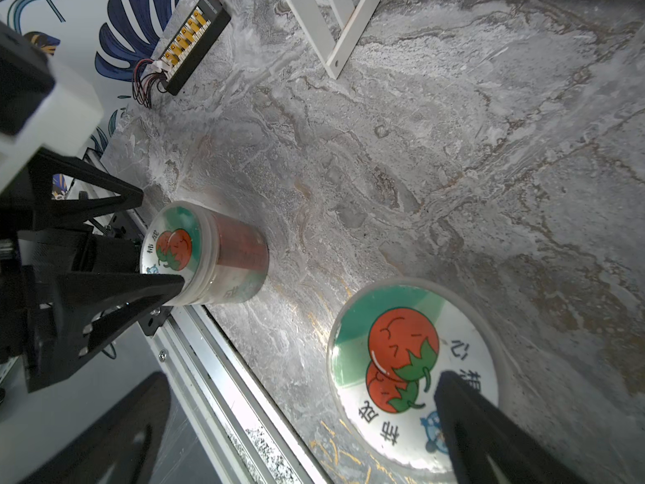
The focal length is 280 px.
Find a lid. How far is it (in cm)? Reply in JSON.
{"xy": [405, 335], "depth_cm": 13.7}
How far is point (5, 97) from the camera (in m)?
0.11
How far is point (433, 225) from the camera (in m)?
0.22
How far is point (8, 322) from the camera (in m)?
0.14
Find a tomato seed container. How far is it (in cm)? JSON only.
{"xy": [201, 245], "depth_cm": 21.4}
